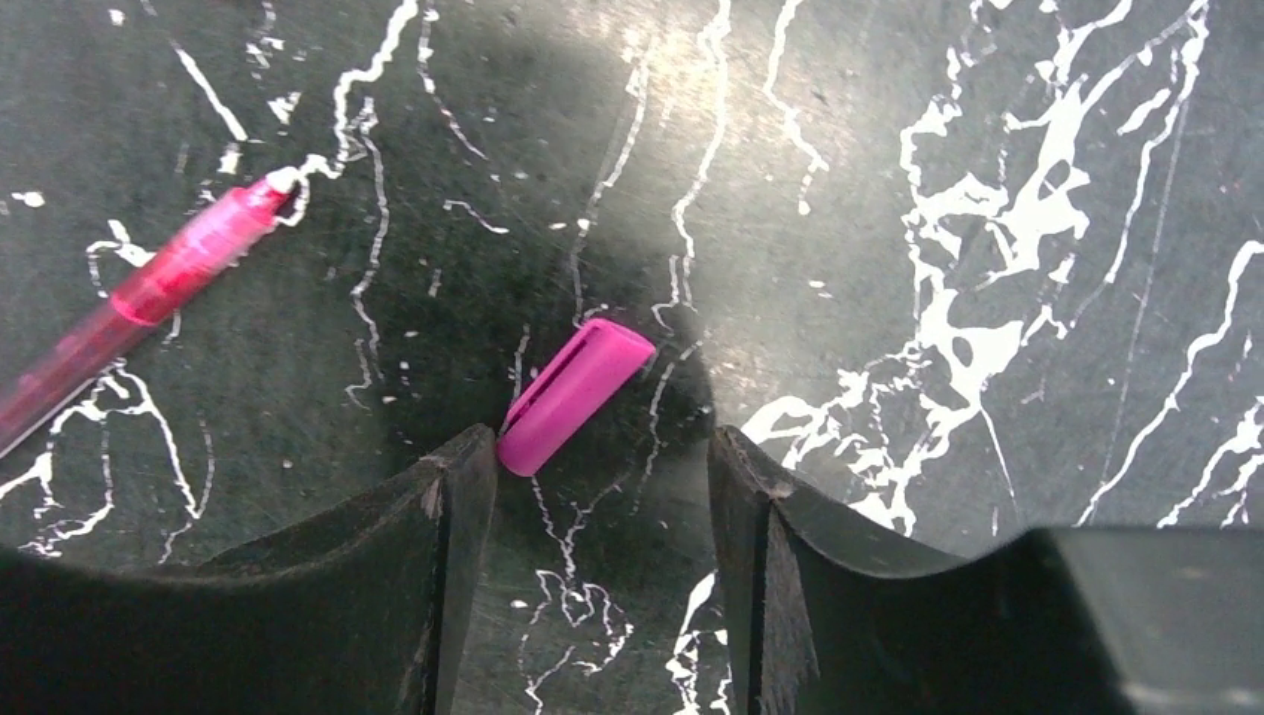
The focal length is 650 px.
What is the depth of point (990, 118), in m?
0.138
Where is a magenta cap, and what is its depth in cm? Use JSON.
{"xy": [602, 356], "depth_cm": 14.1}
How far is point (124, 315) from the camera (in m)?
0.124
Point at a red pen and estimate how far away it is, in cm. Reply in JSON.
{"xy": [216, 237], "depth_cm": 12.2}
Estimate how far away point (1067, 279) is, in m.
0.154
